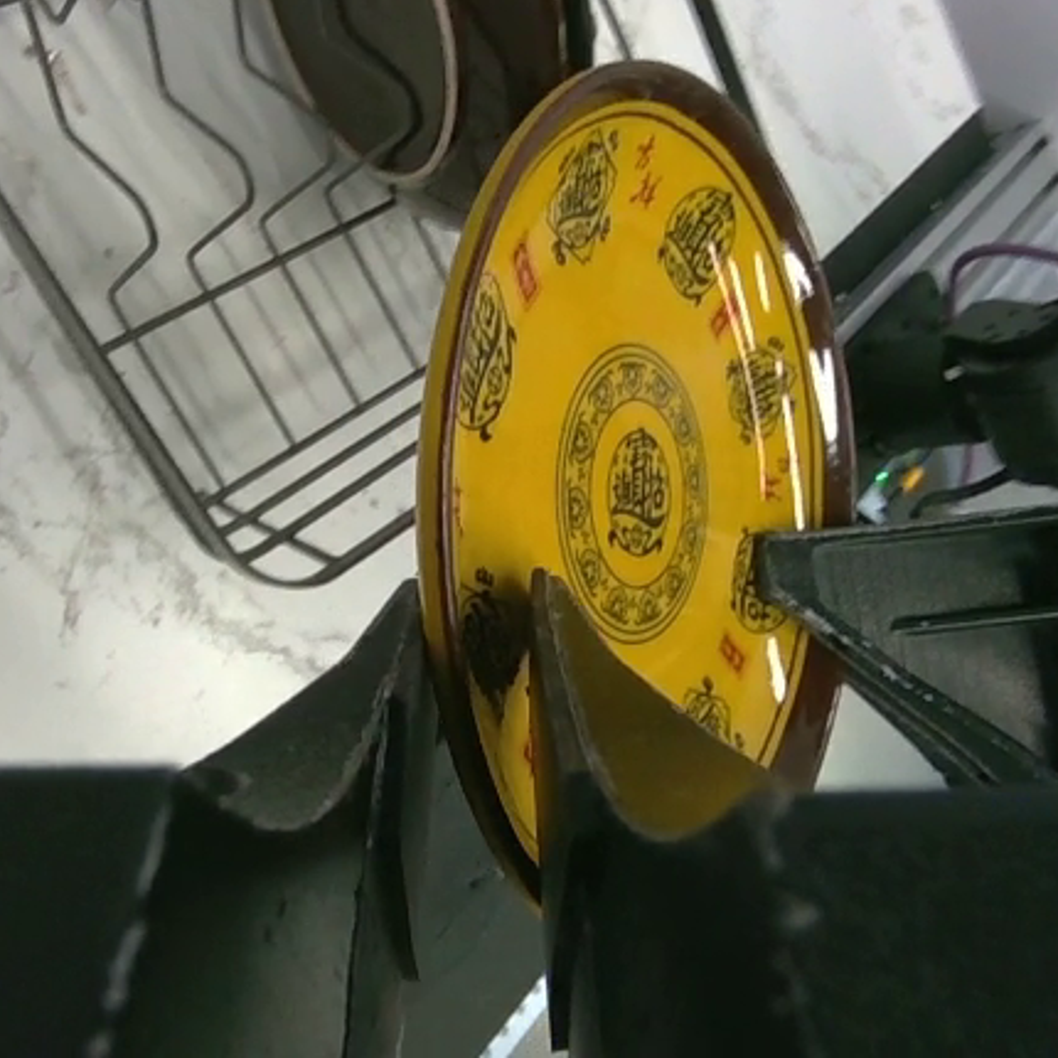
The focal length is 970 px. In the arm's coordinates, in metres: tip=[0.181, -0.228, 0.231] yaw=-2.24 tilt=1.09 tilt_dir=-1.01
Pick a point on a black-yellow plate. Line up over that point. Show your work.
Black-yellow plate: at (636, 387)
Where the gripper would land: (483, 591)
Gap right in the picture ≈ 0.039 m
Gap up in the picture ≈ 0.037 m
Picture right, in the arm's axes = (cos(yaw), sin(yaw)) = (cos(-2.24), sin(-2.24)) = (-0.620, -0.784)
Picture up, in the arm's axes = (-sin(yaw), cos(yaw)) = (0.784, -0.620)
Move = gap right × picture right + gap up × picture up = 0.039 × (-0.620, -0.784) + 0.037 × (0.784, -0.620) = (0.005, -0.054) m
New position = tip + move = (0.181, -0.228) + (0.005, -0.054) = (0.186, -0.282) m
Distance to move = √(0.005² + (-0.054)²) = 0.054 m
Already lined up (within 0.02 m)? 0.054 ≥ 0.02, so no
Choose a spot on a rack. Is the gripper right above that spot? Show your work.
Rack: at (237, 281)
Where the gripper would land: (483, 591)
Gap right in the picture ≈ 0.028 m (as if seen from straight overhead; perspective puts the point's pixel left of the landing spot)
Gap up in the picture ≈ 0.111 m
Picture right, in the arm's axes = (cos(yaw), sin(yaw)) = (cos(-2.24), sin(-2.24)) = (-0.620, -0.784)
Picture up, in the arm's axes = (-sin(yaw), cos(yaw)) = (0.784, -0.620)
Move = gap right × picture right + gap up × picture up = 0.028 × (-0.620, -0.784) + 0.111 × (0.784, -0.620) = (0.070, -0.091) m
New position = tip + move = (0.181, -0.228) + (0.070, -0.091) = (0.251, -0.319) m
Distance to move = √(0.070² + (-0.091)²) = 0.115 m
Lined up (within 0.02 m)? 0.115 ≥ 0.02, so no
